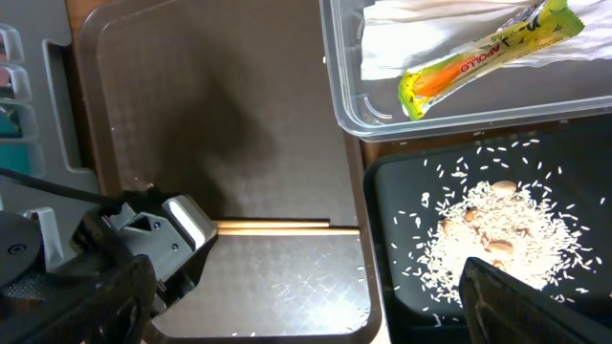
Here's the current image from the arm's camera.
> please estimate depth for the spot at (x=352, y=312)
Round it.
Around 31 centimetres
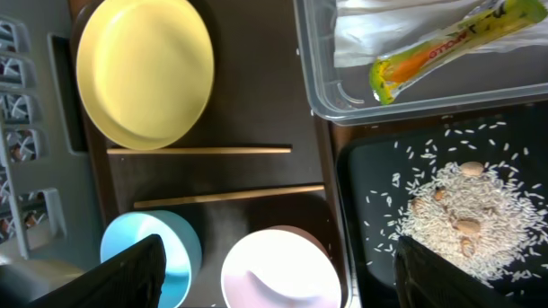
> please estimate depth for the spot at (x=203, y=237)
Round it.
Around 35 centimetres
